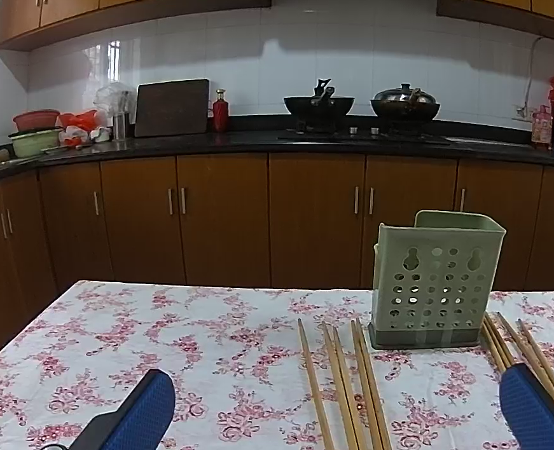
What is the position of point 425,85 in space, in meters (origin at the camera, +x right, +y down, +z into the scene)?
(0.757, -0.757, 1.885)

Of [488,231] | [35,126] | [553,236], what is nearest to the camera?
[488,231]

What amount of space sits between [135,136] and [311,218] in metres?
1.133

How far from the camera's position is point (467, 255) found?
36.2cm

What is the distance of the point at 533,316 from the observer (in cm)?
44.4

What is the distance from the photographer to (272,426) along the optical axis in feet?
0.984

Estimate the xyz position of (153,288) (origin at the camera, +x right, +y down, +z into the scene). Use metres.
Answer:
(-0.186, 0.090, 0.561)

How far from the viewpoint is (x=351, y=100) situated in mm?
1652

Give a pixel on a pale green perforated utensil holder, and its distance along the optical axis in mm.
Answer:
[437,281], 375 mm

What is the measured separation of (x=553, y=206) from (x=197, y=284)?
5.354 ft

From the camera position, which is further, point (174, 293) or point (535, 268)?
point (535, 268)

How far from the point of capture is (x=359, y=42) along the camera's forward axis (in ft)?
6.135

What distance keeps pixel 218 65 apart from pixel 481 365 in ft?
6.530

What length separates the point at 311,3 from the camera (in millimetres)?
1844

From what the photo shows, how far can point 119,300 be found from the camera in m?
0.528

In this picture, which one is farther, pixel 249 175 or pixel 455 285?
pixel 249 175

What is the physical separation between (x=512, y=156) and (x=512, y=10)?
0.779 m

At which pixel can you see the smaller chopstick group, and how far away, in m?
[519,353], 0.368 m

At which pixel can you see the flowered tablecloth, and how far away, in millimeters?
(187, 353), 408 millimeters

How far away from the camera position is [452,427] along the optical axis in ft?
0.905
